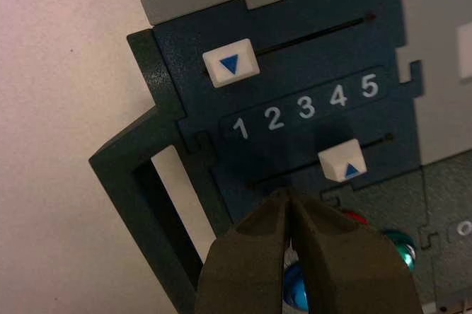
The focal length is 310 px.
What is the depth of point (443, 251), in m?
0.17
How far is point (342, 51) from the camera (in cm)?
12.7
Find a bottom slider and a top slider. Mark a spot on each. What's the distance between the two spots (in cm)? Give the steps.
Bottom slider: pixel (342, 163), depth ~ 13.0 cm
Top slider: pixel (230, 63), depth ~ 10.8 cm
Difference in the image plane ~ 5.8 cm
Depth difference = 13.0 - 10.8 = 2.2 cm
Distance = sqrt(difference in the image plane**2 + depth difference**2) = sqrt(5.8**2 + 2.2**2) = 6.2 cm
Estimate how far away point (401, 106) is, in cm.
14.0
